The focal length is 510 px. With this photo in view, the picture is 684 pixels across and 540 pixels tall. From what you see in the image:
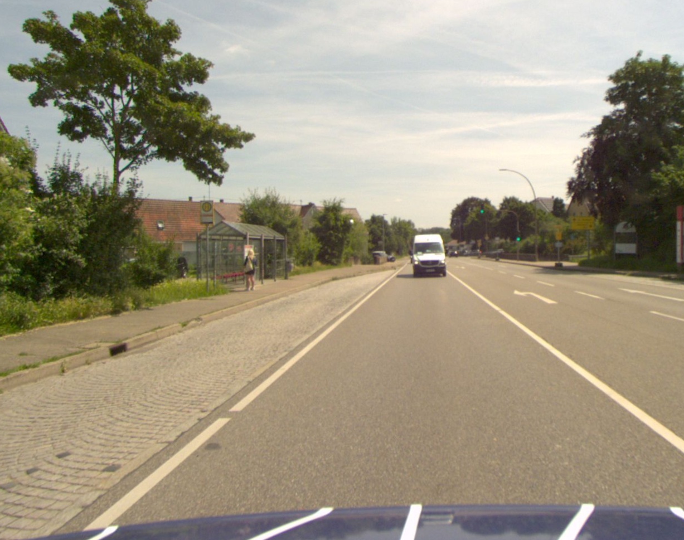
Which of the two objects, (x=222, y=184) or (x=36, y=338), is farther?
(x=222, y=184)

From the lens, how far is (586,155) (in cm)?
3479

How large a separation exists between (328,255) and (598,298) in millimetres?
29338

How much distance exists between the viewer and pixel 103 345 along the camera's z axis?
32.4 ft

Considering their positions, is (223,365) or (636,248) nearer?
(223,365)

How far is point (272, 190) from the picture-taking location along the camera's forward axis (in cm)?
2863

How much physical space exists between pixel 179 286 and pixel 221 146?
5.25 metres

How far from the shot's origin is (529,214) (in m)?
73.5

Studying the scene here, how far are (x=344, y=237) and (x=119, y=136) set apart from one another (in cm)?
3057

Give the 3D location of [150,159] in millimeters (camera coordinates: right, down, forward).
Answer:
(-4852, -2920, 14129)

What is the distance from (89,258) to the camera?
1258cm

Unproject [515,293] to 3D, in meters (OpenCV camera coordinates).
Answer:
(6.57, 0.87, 18.15)

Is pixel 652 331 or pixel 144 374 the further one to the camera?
pixel 652 331

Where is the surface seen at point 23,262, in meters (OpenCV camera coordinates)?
(-5.62, -0.16, 10.20)

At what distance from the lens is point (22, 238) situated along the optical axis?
30.6 ft

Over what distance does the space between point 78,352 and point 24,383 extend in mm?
2215

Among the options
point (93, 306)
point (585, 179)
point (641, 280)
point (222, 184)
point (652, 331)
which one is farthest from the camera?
point (585, 179)

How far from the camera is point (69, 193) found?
1267 centimetres

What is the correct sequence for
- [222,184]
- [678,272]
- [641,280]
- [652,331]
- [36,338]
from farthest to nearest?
[678,272], [641,280], [222,184], [36,338], [652,331]

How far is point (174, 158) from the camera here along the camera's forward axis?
14.7 m

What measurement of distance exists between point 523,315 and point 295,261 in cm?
2048

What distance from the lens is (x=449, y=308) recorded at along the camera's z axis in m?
14.4

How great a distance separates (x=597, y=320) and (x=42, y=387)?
10267 mm
